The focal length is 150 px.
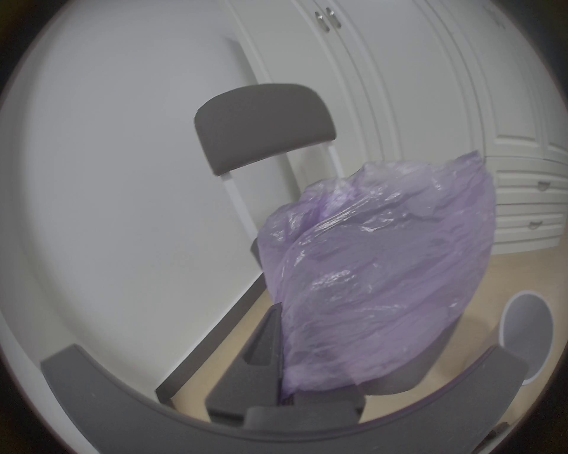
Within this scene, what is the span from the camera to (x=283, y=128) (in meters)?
0.347

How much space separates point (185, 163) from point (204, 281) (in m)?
0.486

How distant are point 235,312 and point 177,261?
0.357m

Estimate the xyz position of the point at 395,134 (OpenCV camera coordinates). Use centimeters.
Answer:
(38.5, -32.2, 40.3)

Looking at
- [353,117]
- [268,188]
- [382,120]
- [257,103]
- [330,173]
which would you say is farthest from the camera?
[268,188]

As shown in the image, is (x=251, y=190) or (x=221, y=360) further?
(x=251, y=190)

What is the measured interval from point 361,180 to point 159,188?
61.9 centimetres

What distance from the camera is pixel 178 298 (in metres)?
0.476

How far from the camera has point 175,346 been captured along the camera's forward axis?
42.0cm

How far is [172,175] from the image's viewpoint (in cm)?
48.8

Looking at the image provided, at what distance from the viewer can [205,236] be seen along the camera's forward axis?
58.6 centimetres

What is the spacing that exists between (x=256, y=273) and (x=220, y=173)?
58.3cm

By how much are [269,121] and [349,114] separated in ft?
1.090

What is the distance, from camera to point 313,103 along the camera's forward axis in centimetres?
37.0

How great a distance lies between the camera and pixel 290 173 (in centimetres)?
100.8

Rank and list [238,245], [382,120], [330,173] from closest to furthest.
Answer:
[382,120] → [330,173] → [238,245]

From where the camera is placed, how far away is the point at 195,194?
0.560 meters

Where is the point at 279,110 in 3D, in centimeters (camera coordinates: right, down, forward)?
(-1.0, -30.2, 33.6)

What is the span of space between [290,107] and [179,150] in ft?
1.516

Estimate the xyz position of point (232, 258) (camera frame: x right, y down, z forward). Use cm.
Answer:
(-23.4, 13.9, 68.0)

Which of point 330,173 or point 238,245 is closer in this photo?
point 330,173

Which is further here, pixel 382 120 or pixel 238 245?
pixel 238 245

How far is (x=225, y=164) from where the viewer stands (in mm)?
315
